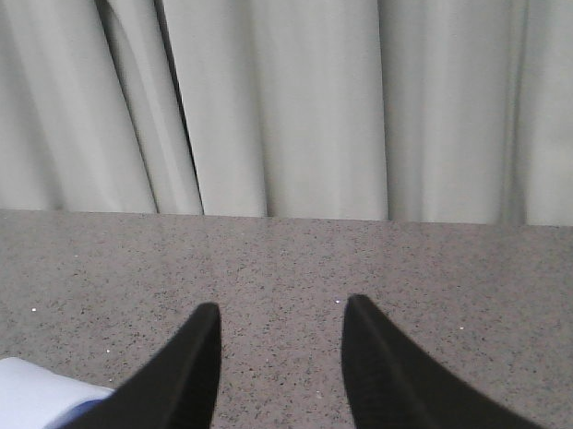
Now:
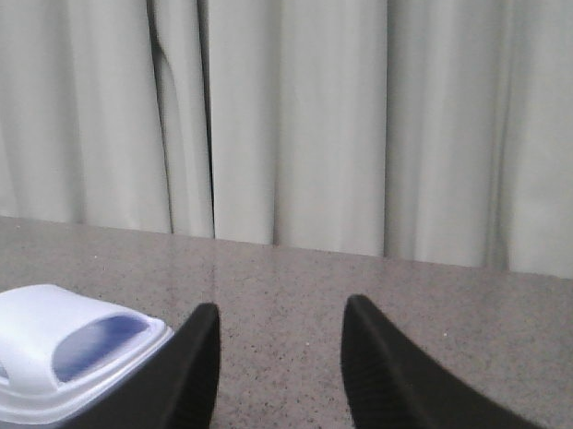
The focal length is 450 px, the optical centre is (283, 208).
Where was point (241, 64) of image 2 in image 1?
[203, 15]
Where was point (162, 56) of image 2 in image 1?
[111, 11]
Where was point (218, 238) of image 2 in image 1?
[207, 214]
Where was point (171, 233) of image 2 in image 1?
[156, 213]
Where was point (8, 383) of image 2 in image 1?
out of view
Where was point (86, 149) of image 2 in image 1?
[47, 128]
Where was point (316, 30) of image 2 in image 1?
out of view
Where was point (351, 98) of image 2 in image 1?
[338, 45]
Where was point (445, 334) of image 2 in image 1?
[462, 324]
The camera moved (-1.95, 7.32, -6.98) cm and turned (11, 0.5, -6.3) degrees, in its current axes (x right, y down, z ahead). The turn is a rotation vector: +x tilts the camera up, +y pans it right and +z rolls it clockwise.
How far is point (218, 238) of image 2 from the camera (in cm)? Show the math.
Same point in image 1: (207, 214)
Lens distortion: small
With the camera's turn undone = (207, 214) rotated by (-11, -0.5, 6.3) degrees = (196, 293)
Shift in y = 293 - 238 = 55 px
Pixels from centre = 293 - 208 = 85 px
Depth = (focal length × move down - pixels from centre × move ahead) / shift = (450 × 7.32 - 85 × (-6.98)) / 55 = (3294 - (-593.3)) / 55 = 3887.3 / 55 = 70.7 cm
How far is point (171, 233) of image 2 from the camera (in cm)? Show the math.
Same point in image 1: (156, 213)
Lens distortion: small
With the camera's turn undone = (156, 213) rotated by (-11, -0.5, 6.3) degrees = (145, 286)
Shift in y = 286 - 233 = 53 px
Pixels from centre = 286 - 208 = 78 px
Depth = (focal length × move down - pixels from centre × move ahead) / shift = (450 × 7.32 - 78 × (-6.98)) / 53 = (3294 - (-544.44)) / 53 = 3838.44 / 53 = 72.4 cm
